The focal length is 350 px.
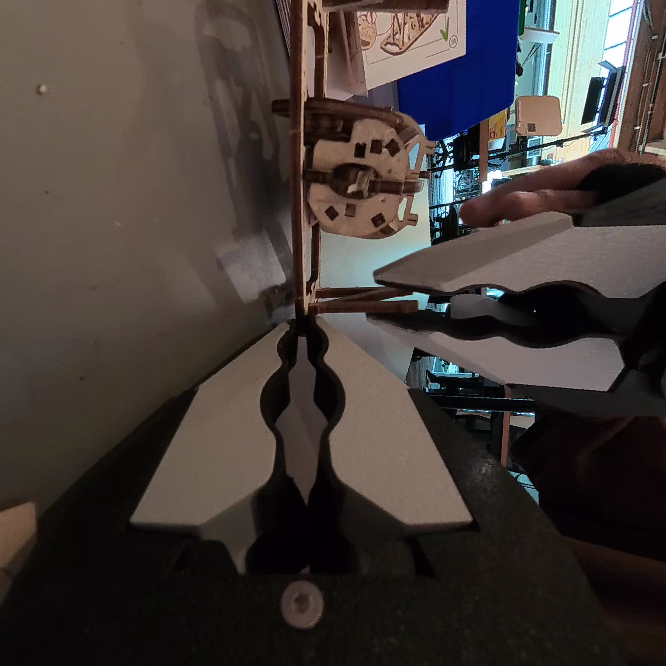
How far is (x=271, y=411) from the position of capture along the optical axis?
94 millimetres

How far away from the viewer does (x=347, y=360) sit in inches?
4.28

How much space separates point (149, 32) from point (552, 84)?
21.505ft

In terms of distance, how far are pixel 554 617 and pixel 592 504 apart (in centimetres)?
36.3

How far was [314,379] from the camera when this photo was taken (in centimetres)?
18.1

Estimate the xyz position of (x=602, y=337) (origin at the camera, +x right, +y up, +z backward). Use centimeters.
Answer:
(9.9, -0.3, -14.0)

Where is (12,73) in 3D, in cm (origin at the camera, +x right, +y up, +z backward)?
(-5.8, 4.6, -6.3)

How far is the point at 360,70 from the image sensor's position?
0.652 feet

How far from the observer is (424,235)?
56.7 centimetres

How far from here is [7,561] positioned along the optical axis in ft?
0.176

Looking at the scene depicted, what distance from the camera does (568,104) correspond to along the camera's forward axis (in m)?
5.026

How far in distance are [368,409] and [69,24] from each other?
0.105 m

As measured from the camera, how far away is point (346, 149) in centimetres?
12.0

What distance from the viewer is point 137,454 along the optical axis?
72 mm

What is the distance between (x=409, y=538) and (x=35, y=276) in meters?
0.085

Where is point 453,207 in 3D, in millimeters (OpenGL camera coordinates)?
(1113, 1147, -3548)

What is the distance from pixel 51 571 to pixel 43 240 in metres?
0.059

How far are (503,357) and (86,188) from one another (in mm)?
144
